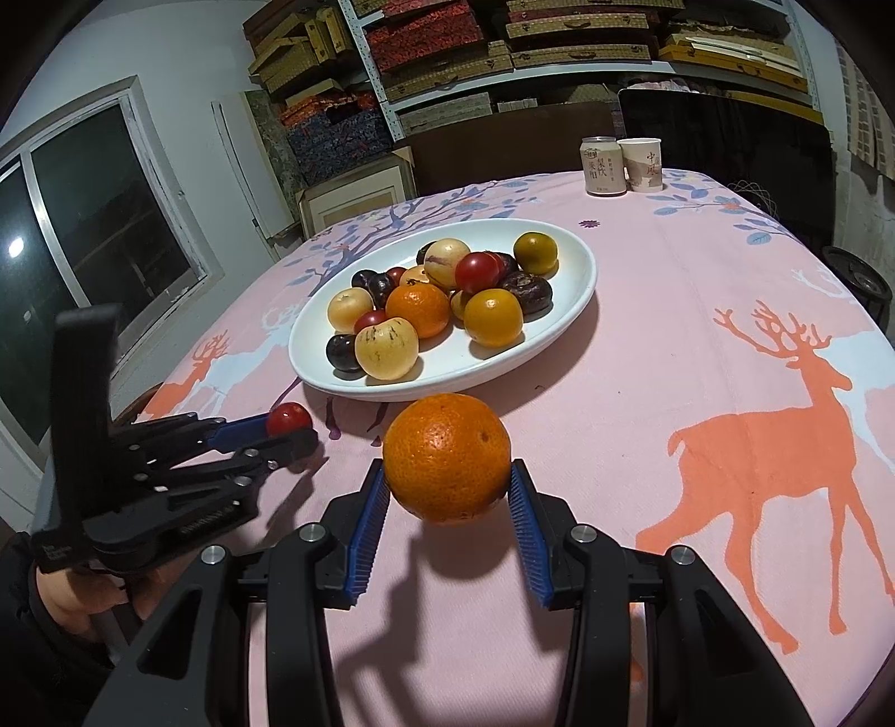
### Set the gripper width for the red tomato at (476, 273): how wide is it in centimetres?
3.1

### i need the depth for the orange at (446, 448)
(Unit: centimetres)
10.4

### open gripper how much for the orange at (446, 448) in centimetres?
4.2

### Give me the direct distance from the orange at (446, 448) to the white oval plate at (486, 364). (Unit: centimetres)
7.8

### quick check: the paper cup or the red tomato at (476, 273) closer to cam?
red tomato

